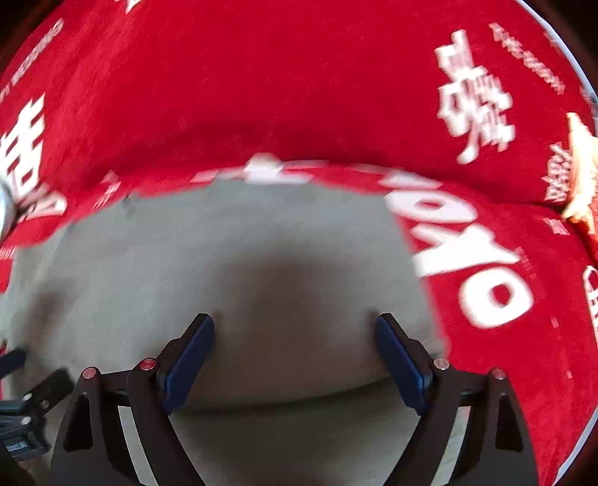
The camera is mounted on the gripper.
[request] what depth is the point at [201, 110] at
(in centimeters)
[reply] 19.3cm
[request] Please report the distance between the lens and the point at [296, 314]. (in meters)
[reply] 0.143m
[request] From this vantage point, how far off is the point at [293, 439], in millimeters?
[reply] 95mm
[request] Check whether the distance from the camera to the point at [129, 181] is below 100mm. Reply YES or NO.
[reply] NO
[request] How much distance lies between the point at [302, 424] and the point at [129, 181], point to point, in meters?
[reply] 0.351m
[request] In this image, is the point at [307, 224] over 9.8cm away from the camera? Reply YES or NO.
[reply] YES
